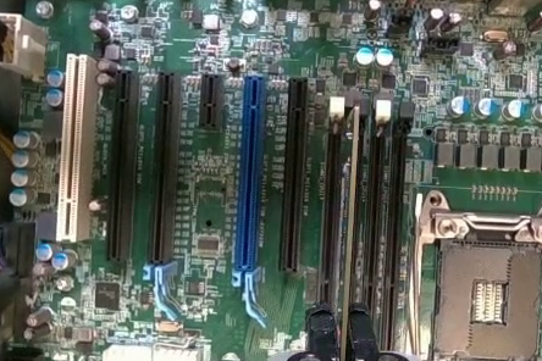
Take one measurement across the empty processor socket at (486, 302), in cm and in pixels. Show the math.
Physical span ≈ 4.8 cm
Edge pixels: (438, 300), (538, 305)
Apparent span = √((538 − 438)² + (305 − 300)²) = 100 px
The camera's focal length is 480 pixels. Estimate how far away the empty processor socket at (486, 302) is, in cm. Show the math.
Depth = focal length × physical span / apparent span = 480 × 4.8 / 100 = 23.0 cm
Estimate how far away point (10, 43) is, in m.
0.203
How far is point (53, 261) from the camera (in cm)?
22.3
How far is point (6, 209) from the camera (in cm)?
23.0
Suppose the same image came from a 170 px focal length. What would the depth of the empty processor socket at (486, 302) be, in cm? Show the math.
Depth = focal length × physical span / apparent span = 170 × 4.8 / 100 = 8.2 cm
